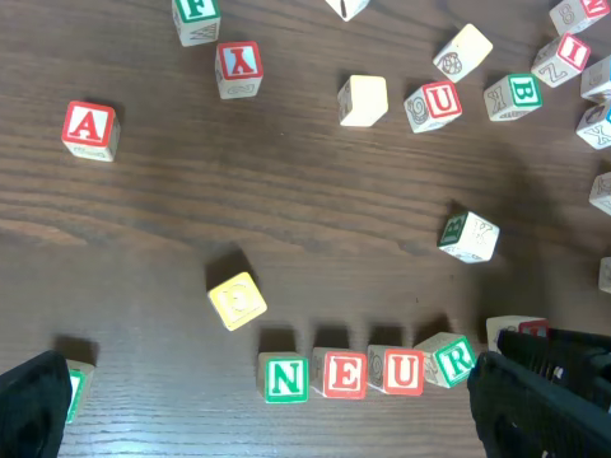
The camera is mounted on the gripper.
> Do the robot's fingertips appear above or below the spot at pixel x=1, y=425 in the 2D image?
above
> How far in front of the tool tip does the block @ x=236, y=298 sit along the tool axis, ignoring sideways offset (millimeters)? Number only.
159
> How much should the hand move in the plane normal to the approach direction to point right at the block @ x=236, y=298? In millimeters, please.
20 to the left, 92 down
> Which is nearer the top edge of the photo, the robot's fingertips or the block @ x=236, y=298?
the block @ x=236, y=298
